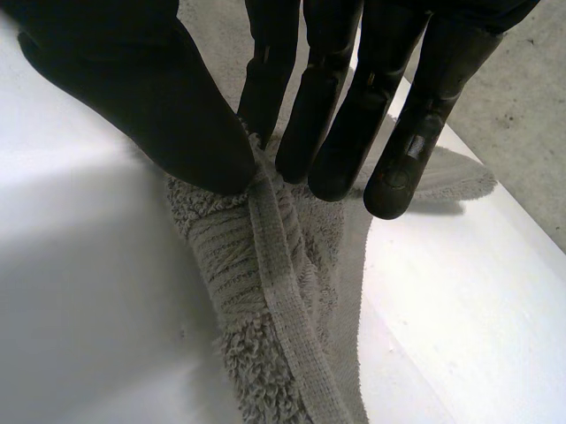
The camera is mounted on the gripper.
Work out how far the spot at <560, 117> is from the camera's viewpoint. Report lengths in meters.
0.541 m.
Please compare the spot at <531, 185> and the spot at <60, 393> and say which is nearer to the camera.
The spot at <60, 393>.
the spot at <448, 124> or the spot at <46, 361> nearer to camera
The spot at <46, 361>.
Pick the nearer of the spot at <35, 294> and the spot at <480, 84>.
The spot at <35, 294>.
